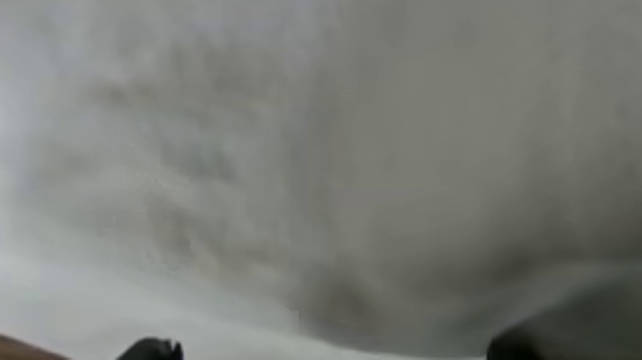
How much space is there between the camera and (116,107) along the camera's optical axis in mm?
125

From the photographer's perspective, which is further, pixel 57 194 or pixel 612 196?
pixel 57 194

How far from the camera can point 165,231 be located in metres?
0.136

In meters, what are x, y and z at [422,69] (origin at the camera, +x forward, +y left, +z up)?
(0.087, -0.012, 0.013)

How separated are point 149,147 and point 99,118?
0.011 metres

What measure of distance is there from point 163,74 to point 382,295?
1.79 inches

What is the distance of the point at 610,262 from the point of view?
0.280 feet

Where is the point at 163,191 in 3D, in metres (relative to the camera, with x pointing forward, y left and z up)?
(0.131, 0.027, -0.002)

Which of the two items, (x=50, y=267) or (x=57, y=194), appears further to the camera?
(x=50, y=267)

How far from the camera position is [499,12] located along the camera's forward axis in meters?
0.077

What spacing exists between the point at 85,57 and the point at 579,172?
79 millimetres

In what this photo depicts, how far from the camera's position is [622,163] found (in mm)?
78

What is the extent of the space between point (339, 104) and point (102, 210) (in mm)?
66

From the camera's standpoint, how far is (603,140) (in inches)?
3.09

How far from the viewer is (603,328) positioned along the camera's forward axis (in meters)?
0.092

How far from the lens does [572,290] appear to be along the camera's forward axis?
9.1 cm

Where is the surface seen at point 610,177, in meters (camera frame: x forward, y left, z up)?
(0.080, -0.030, 0.000)

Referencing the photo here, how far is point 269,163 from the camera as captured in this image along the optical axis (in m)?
0.112

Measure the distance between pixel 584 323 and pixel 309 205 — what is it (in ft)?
0.132

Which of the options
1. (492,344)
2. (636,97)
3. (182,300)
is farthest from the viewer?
(182,300)

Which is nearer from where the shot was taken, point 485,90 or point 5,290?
point 485,90

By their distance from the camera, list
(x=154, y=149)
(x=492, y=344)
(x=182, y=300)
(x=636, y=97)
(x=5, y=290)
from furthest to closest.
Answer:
(x=5, y=290)
(x=182, y=300)
(x=154, y=149)
(x=492, y=344)
(x=636, y=97)
